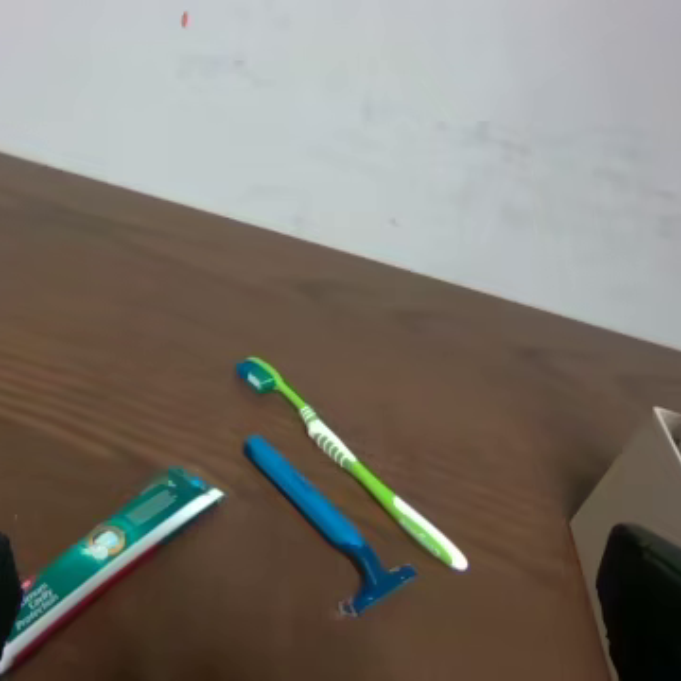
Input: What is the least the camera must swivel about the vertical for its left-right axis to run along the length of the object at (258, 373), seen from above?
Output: about 54°
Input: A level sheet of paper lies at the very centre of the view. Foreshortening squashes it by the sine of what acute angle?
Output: about 31°
